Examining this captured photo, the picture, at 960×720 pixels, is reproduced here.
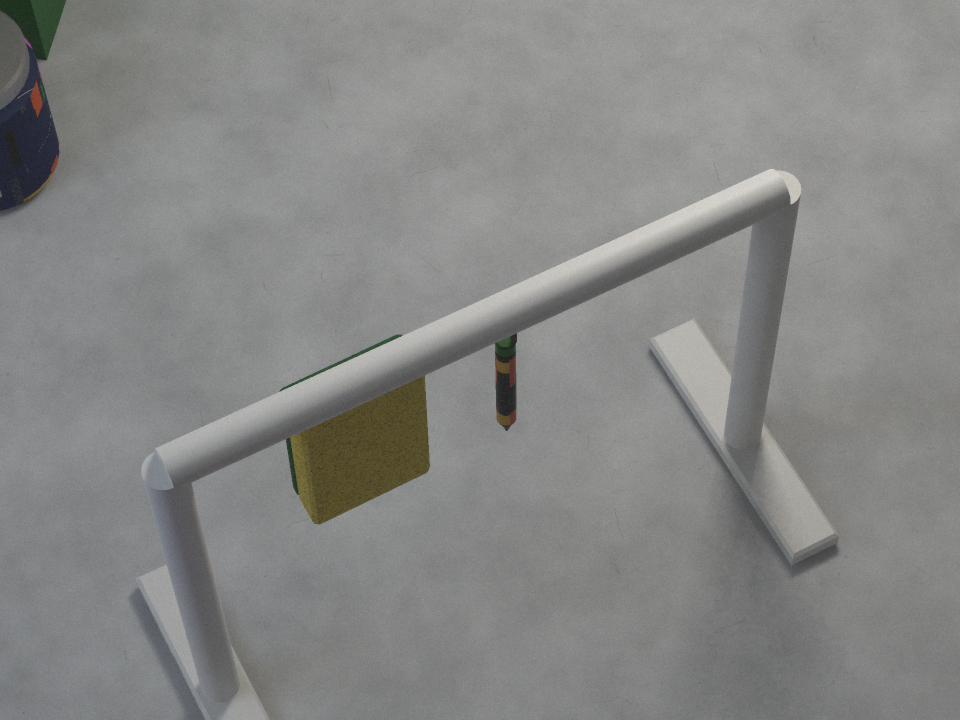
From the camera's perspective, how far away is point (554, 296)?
47.50 inches

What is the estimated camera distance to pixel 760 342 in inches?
53.15

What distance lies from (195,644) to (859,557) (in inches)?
14.79

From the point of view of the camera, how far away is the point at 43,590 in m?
1.43

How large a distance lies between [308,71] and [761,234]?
43.6 cm

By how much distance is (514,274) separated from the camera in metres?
1.53

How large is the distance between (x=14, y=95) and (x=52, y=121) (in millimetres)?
70

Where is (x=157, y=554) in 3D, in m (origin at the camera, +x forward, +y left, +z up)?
(1.439, 0.180, -0.109)

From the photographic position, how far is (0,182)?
1.53m

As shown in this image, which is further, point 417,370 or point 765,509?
point 765,509

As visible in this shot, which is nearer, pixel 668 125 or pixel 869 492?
pixel 869 492

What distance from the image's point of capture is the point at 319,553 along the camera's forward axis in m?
1.44

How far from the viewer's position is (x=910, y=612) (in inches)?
55.67

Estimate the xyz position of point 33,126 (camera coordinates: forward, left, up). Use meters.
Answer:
(1.512, 0.262, 0.137)

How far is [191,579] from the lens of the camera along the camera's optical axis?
4.098 feet

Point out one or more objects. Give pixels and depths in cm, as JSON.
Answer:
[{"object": "sponge", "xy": [361, 449], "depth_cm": 124.6}]

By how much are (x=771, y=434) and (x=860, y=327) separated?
0.314 feet

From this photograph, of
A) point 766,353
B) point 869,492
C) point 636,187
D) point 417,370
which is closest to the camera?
point 417,370
